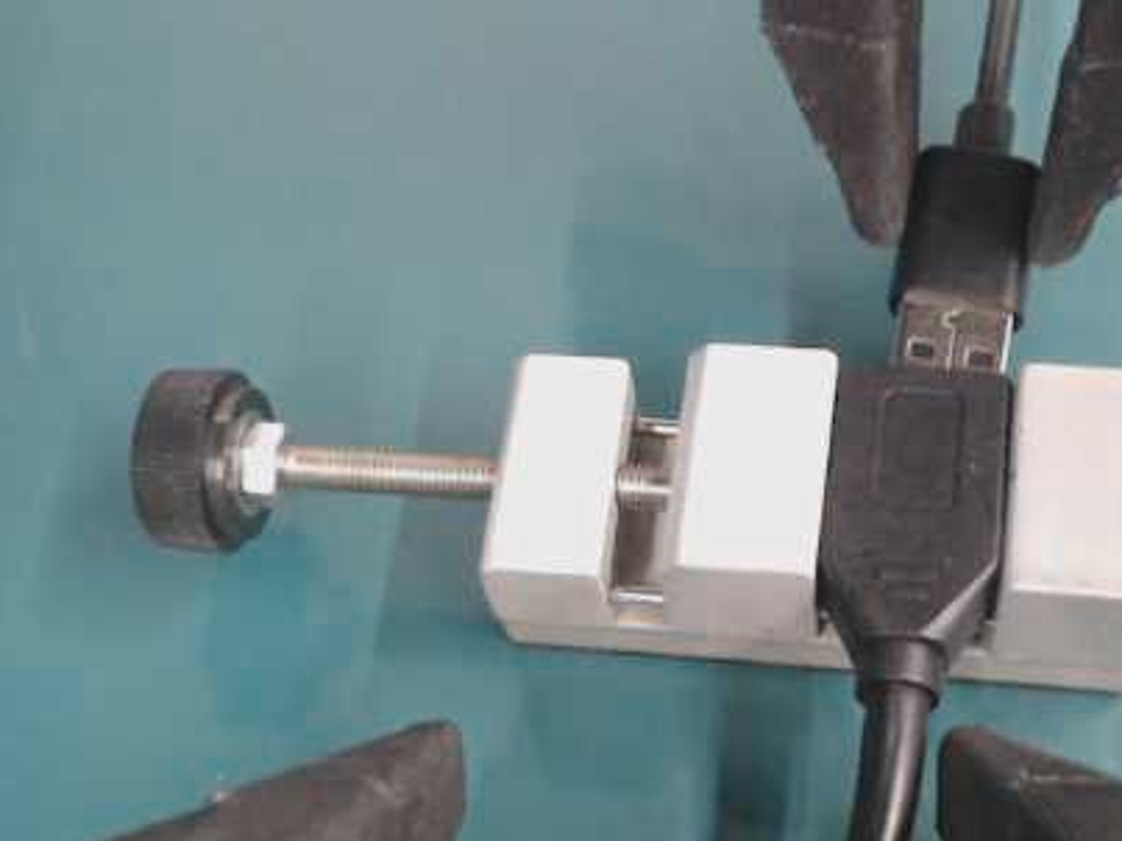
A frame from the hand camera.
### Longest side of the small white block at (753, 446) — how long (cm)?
2.8 centimetres

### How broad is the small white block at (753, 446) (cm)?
1.5 centimetres

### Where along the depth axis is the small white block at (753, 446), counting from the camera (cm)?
17.1 centimetres

